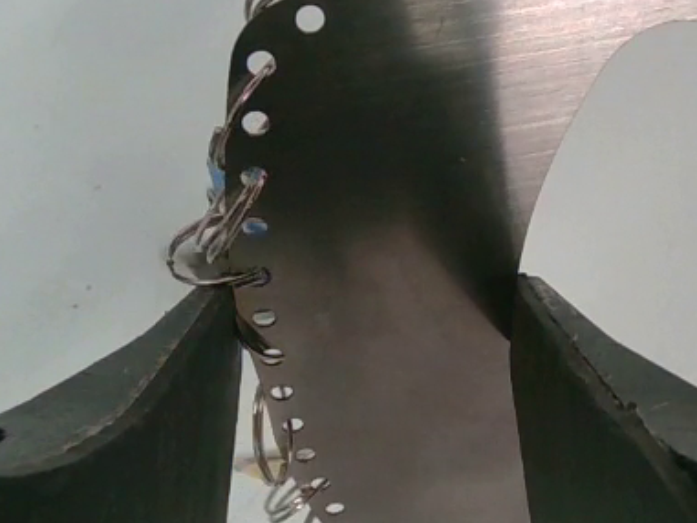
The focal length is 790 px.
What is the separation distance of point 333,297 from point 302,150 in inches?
1.04

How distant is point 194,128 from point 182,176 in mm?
26

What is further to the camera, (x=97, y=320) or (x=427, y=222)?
(x=97, y=320)

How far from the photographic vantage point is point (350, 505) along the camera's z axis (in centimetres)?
15.4

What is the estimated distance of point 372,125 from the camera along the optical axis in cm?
12.0

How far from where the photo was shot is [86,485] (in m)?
0.06

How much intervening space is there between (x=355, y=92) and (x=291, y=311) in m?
0.04

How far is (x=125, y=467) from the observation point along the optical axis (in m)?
0.07

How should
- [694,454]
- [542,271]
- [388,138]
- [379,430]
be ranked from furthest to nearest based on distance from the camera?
[542,271] > [379,430] > [388,138] > [694,454]

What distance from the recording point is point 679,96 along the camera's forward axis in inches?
20.07

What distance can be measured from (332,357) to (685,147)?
441 mm

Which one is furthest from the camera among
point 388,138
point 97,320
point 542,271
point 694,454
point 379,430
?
point 542,271

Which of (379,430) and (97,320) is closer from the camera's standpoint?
(379,430)

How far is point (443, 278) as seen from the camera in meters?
0.14

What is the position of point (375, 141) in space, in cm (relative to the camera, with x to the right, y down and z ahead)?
(0.4, -1.9, 12.2)

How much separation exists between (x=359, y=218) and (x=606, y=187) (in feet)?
1.28

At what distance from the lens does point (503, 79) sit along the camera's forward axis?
4.71 inches

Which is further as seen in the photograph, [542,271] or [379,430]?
[542,271]

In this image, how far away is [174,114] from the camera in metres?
0.40

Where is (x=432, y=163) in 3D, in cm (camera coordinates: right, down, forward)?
(1.4, -1.6, 12.5)

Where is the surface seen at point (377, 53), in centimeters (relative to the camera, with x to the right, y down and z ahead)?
(0.4, -3.1, 11.5)

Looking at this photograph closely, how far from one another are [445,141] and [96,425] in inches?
2.74

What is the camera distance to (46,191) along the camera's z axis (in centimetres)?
37.8
